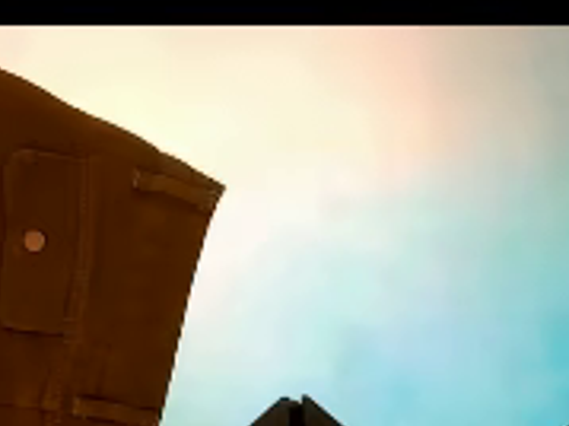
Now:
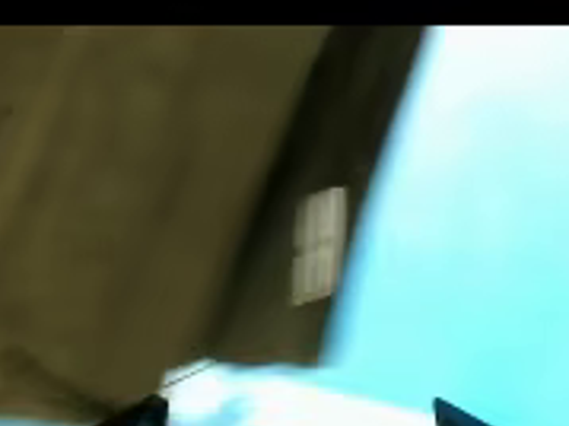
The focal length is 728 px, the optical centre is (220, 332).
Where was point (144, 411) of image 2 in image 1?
on the gripper
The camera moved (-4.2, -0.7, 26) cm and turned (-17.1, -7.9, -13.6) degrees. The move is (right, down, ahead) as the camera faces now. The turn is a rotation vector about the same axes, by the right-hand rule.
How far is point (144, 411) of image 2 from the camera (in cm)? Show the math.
Same point in image 1: it moves with the camera, so can't triangulate
Estimated depth ≈ 15.5 cm
